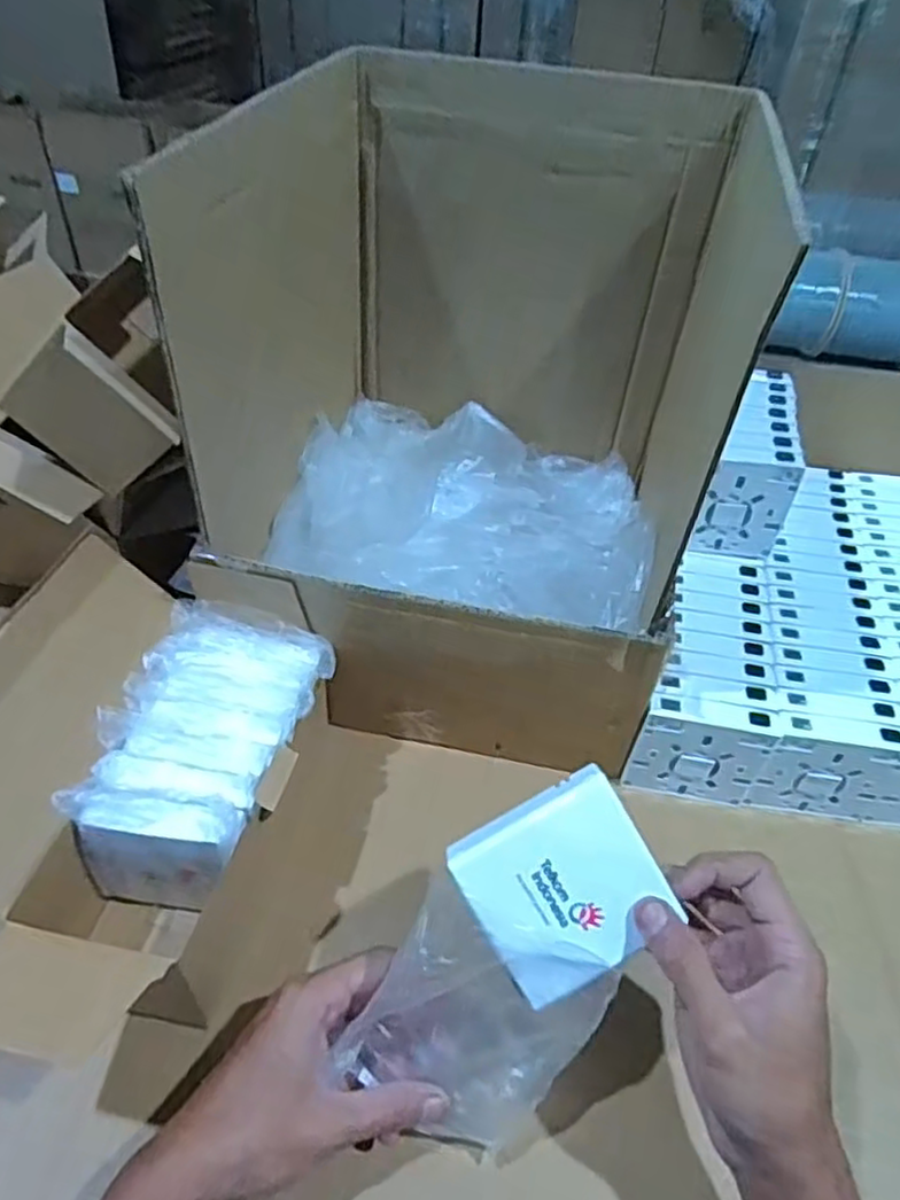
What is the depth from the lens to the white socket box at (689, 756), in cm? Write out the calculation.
Opposite edges: (634, 746), (758, 776)
Real span parallel to the image plane ≈ 8.9 cm
Span in pixels = √((758 - 634)² + (776 - 746)²) = 128 px
Focal length ≈ 760 px
Distance = focal length · real span / span in pixels = 760 · 8.9 / 128 = 52.8 cm
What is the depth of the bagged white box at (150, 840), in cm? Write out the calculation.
Opposite edges: (54, 800), (246, 824)
Real span parallel to the image plane ≈ 11.0 cm
Span in pixels = √((246 - 54)² + (824 - 800)²) = 193 px
Distance = focal length · real span / span in pixels = 760 · 11.0 / 193 = 43.3 cm
